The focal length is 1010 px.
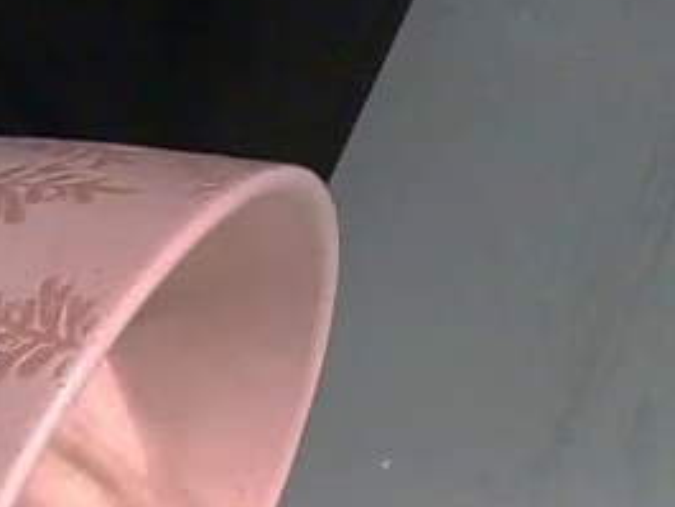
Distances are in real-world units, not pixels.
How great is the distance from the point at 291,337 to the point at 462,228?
22.34 inches

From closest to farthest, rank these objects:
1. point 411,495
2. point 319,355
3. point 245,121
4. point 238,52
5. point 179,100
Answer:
point 319,355 < point 179,100 < point 238,52 < point 245,121 < point 411,495

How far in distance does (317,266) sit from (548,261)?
0.58m

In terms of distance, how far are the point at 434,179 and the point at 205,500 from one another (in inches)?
22.72

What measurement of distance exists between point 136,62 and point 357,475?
1.648ft

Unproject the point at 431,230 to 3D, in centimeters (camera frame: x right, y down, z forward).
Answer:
(7.0, -1.6, 76.2)

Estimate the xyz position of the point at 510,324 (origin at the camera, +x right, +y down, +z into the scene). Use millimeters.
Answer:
(126, 53, 733)

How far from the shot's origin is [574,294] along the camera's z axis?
735mm

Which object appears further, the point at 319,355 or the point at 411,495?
the point at 411,495

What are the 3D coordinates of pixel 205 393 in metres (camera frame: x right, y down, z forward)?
(-0.028, 0.030, 0.211)

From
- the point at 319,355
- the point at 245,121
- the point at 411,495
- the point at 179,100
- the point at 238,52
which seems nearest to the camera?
the point at 319,355

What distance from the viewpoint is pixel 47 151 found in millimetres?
142

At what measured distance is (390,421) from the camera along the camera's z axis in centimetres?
72.0

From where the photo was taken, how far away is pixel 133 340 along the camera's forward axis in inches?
8.28

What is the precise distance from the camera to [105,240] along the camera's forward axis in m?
0.12

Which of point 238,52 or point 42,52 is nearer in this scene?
point 42,52

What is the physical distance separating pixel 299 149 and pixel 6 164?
10.43 inches

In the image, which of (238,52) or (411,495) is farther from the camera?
(411,495)

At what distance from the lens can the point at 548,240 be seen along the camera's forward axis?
749 mm

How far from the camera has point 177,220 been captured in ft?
0.39

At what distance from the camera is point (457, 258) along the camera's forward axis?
75.3 centimetres

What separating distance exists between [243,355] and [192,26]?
0.11m

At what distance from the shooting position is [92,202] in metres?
0.12
